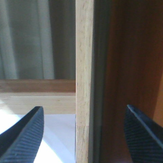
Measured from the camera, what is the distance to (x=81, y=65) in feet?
0.50

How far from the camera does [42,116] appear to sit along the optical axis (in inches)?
4.67

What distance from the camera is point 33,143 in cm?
10.0

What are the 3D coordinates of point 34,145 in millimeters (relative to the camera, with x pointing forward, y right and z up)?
(102, -28, -38)

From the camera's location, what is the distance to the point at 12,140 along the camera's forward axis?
79 millimetres

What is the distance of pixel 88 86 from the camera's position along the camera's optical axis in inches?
6.22

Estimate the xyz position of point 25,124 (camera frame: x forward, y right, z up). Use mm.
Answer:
(92, -30, -23)

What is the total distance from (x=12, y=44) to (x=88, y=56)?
50.6 centimetres

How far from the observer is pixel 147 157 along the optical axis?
0.08 meters

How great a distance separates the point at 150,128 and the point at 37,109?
0.07 metres

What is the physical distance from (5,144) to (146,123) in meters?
0.07

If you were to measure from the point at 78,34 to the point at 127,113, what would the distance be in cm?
7.6

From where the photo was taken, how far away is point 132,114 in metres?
0.11

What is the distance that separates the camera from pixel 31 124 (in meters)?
0.10
